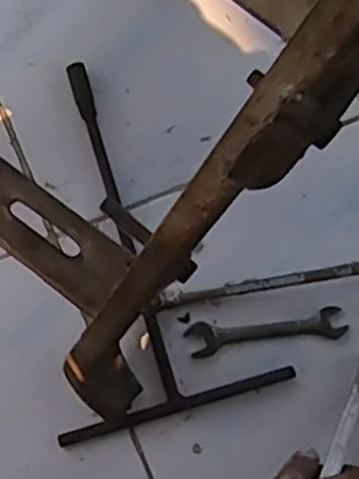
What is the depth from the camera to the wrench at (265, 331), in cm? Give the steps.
Opposite edges: (182, 335), (340, 312)
Real size across the view: about 13.1 cm
Size in the image = sqrt((340 - 182)^2 + (335 - 312)^2) = 160 px
Focal length: about 730 px
Distance = focal length * real size / size in the image = 730 * 13.1 / 160 = 59.8 cm
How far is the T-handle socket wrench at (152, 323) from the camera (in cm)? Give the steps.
Opposite edges: (78, 62), (78, 443)
Real size across the view: about 31.7 cm
Size in the image = 443 - 62 = 381 px
Distance = focal length * real size / size in the image = 730 * 31.7 / 381 = 60.7 cm
